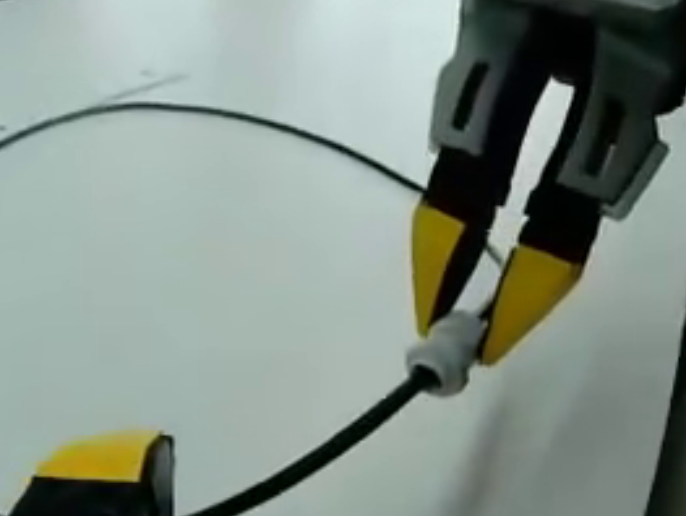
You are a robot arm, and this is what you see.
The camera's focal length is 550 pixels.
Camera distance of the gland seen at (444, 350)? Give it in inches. It's about 7.2 in away.
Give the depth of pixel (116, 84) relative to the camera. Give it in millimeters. Estimated at 576 mm.
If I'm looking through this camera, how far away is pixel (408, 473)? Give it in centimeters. Depth: 25.2 cm.
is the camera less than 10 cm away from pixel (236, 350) no
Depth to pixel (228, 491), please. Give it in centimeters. 23.5 cm, roughly.
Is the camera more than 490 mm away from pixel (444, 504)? no
